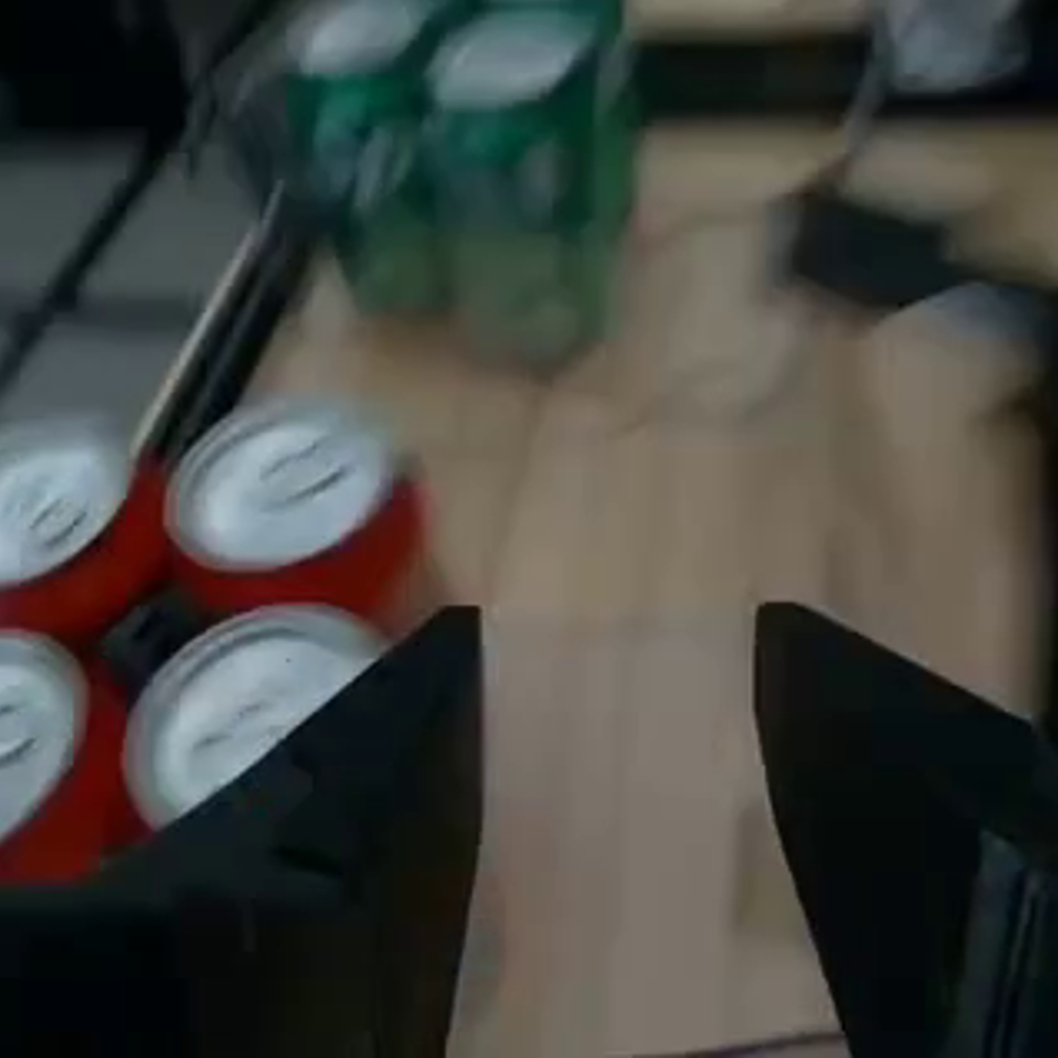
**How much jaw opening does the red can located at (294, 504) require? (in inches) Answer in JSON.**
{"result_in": 2.3}

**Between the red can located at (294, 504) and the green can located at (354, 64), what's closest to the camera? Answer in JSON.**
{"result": "red can"}

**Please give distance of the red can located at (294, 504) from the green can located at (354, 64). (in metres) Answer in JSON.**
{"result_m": 0.193}

